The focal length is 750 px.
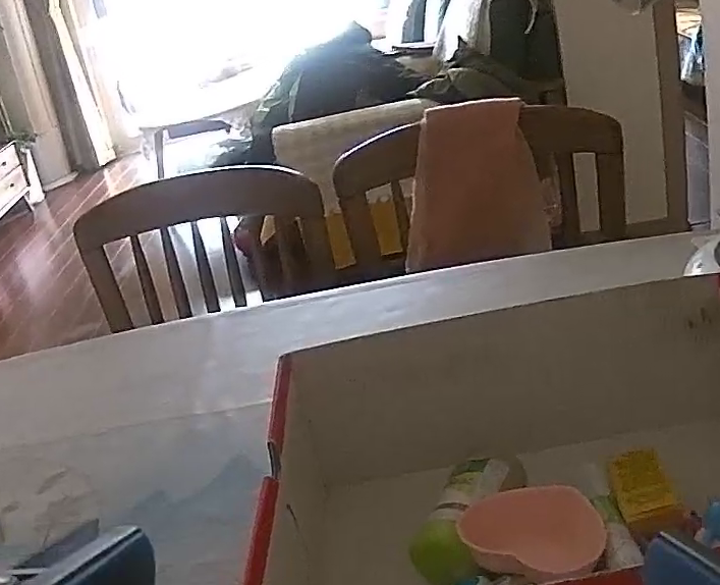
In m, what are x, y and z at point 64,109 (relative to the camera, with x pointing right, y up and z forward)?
(-1.933, 1.221, 4.640)

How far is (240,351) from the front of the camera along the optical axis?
688 mm

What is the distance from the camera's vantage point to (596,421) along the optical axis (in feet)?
1.529

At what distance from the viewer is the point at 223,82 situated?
400.8cm

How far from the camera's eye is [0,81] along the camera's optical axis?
4299 mm

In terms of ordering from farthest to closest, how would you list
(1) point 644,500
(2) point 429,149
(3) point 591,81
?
(3) point 591,81 → (2) point 429,149 → (1) point 644,500

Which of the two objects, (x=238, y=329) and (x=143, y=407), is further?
(x=238, y=329)

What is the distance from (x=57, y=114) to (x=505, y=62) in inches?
141.49

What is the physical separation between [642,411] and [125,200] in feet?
3.113

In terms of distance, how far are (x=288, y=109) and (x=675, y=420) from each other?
1.990 meters

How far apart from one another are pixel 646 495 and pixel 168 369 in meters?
0.461

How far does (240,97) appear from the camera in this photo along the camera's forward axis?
3.549 meters

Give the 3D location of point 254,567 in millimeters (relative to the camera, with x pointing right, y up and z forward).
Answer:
(-45, -114, 302)

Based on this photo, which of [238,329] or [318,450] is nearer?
[318,450]

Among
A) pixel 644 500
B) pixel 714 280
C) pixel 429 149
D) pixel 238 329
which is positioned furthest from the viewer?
pixel 429 149

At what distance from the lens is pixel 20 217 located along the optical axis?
170.46 inches

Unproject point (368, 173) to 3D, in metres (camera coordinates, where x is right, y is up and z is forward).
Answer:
(0.011, 0.178, 1.136)

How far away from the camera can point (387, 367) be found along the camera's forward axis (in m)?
0.452

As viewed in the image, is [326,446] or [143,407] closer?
[326,446]

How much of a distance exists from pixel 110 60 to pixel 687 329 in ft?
16.207

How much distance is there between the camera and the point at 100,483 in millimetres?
553

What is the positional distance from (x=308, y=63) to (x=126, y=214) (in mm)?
1251

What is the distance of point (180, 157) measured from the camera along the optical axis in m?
3.497
